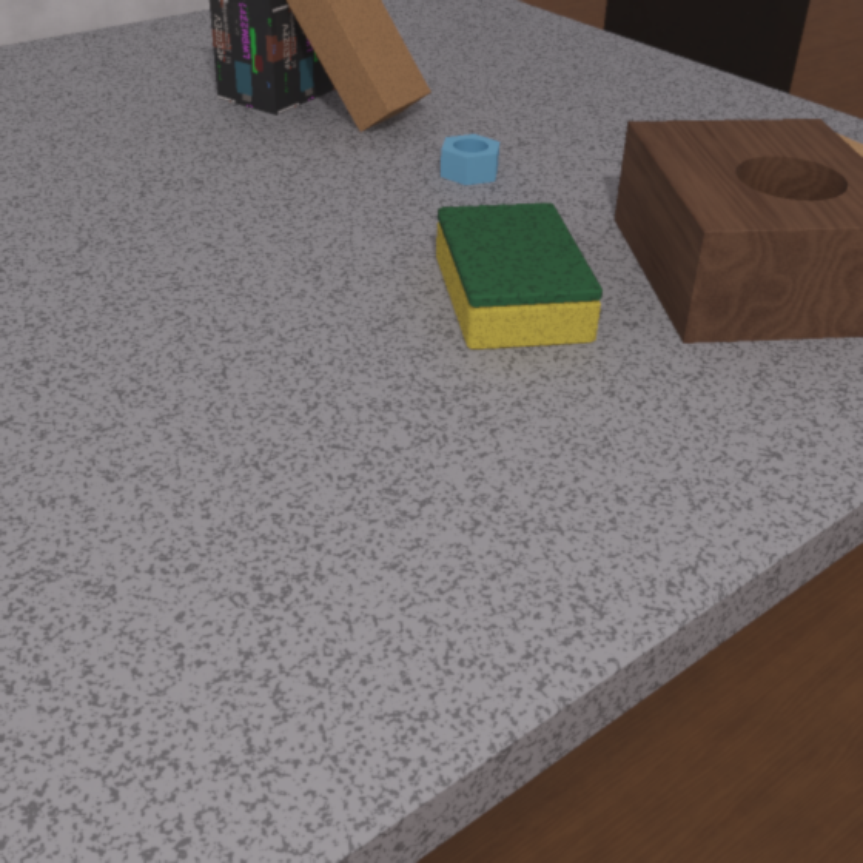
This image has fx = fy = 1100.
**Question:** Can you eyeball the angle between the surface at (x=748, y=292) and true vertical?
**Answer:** 0°

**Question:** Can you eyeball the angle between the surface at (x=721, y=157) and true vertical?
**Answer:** 90°

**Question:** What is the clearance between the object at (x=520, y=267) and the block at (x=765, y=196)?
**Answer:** 4.0 centimeters

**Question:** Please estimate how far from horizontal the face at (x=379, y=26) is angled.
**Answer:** 52°

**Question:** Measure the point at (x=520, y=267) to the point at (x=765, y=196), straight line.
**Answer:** 11.6 centimeters

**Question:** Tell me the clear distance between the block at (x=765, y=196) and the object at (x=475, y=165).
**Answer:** 7.9 centimeters

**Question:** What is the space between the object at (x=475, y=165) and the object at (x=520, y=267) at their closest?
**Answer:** 8.6 centimeters

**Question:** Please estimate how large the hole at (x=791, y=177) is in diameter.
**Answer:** 5.1 centimeters

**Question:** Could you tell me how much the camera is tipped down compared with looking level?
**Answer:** 36°

